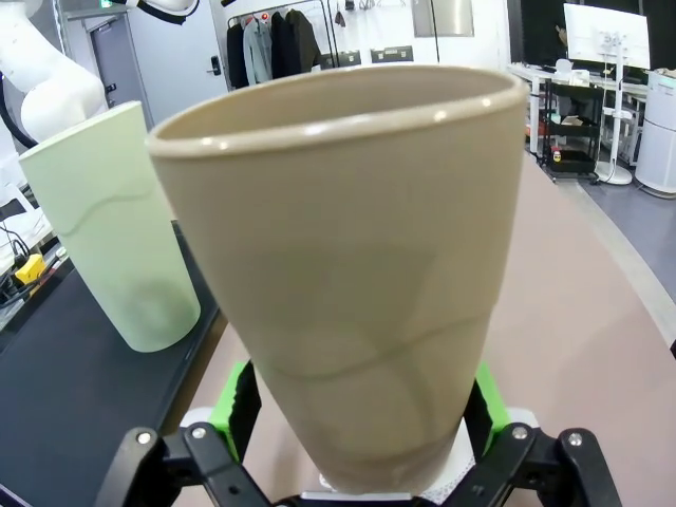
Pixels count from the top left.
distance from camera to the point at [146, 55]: 3.35 metres
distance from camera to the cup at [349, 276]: 0.06 metres
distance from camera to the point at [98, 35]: 3.65 metres
